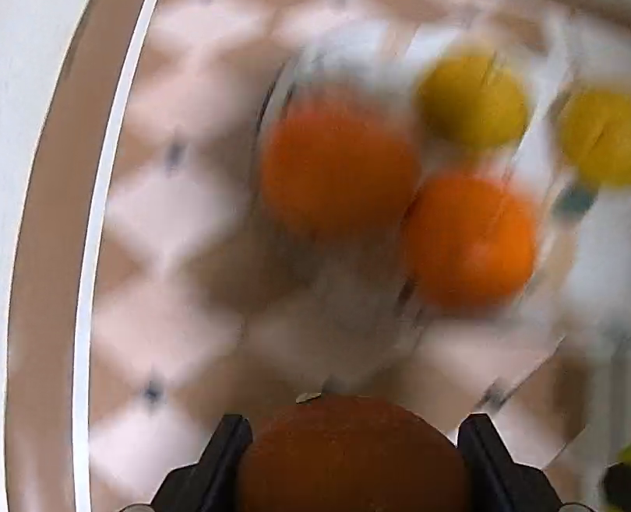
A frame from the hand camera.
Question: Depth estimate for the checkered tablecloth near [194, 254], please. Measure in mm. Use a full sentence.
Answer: The checkered tablecloth near [194, 254] is at a depth of 227 mm.

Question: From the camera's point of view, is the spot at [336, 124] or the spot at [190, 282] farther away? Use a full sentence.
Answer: As for the spot at [190, 282] and the spot at [336, 124], the farther away is the spot at [190, 282].

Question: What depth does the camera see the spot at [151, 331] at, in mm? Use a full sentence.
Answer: From the lens, the spot at [151, 331] is about 216 mm away.

